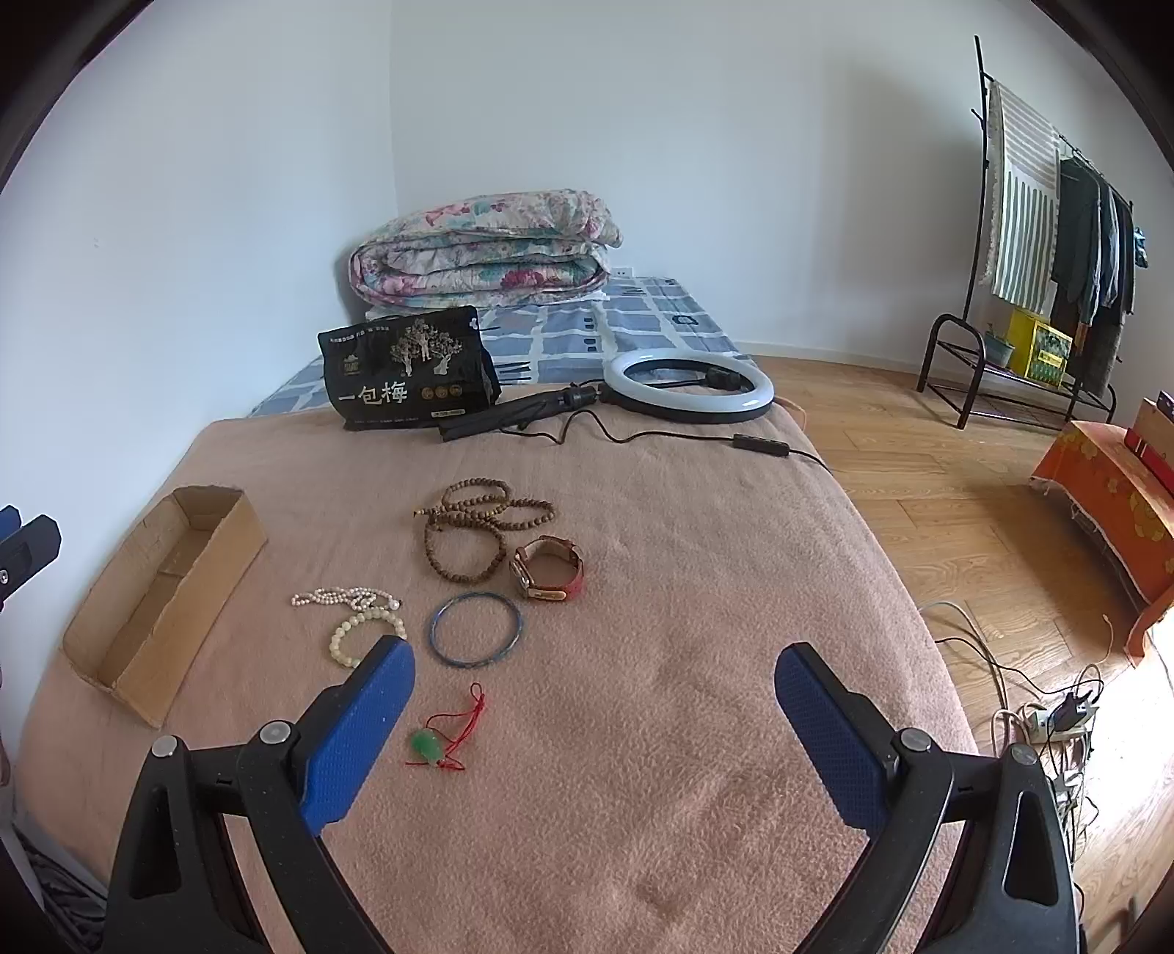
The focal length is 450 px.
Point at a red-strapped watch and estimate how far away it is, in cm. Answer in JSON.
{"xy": [549, 569], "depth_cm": 37.0}
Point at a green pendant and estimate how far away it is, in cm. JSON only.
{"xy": [424, 745], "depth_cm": 24.5}
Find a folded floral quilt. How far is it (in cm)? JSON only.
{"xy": [485, 246], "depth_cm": 103.9}
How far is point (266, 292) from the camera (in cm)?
73.5
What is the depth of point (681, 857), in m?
0.192
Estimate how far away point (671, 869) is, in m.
0.187
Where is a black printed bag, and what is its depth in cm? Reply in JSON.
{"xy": [408, 379], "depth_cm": 53.6}
